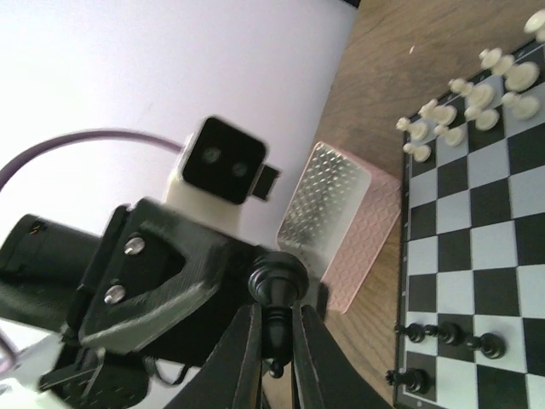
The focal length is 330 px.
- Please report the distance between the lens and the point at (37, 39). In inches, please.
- About 21.5 in
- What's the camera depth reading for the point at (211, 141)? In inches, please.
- About 7.2 in
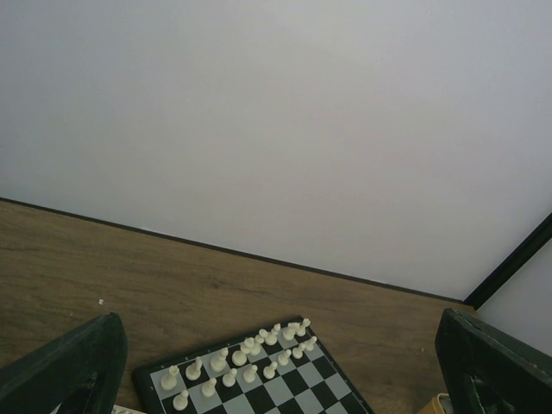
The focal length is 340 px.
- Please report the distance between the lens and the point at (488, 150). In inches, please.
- About 26.9 in
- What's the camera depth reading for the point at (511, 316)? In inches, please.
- About 34.1 in
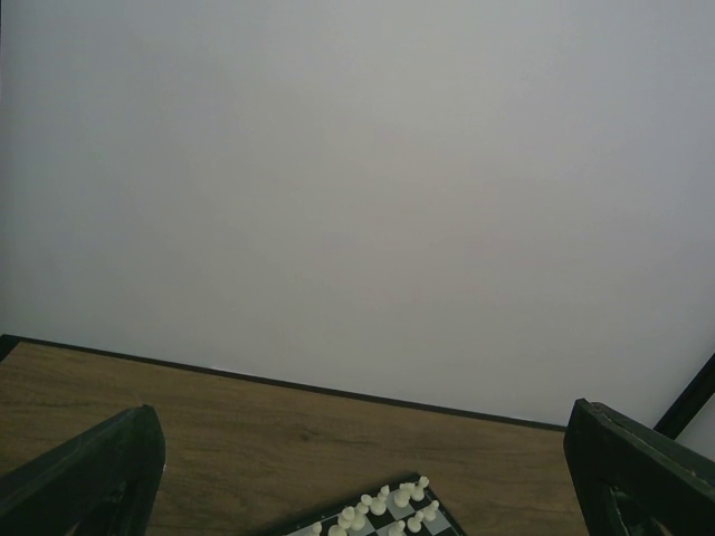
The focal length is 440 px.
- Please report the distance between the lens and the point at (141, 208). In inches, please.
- About 21.1 in
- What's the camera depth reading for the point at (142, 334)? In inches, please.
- About 24.0 in
